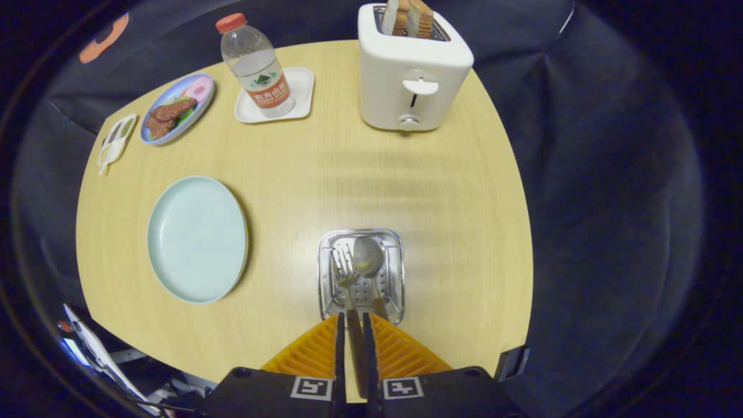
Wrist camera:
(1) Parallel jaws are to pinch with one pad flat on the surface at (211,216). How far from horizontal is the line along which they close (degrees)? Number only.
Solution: 86
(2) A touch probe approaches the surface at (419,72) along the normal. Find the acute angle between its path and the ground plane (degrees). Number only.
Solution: 9
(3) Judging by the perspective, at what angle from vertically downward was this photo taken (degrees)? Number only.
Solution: 13
